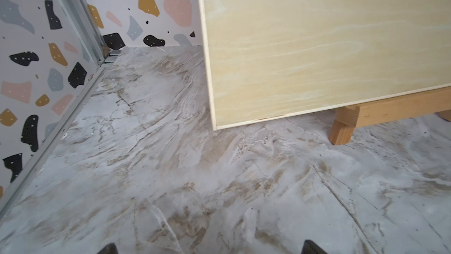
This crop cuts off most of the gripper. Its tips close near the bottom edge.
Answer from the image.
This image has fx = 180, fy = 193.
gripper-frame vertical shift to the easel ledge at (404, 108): up: 3.9 centimeters
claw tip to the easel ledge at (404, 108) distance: 22.1 centimeters
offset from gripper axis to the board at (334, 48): right: 10.5 centimeters / up: 8.7 centimeters
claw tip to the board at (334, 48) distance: 17.7 centimeters
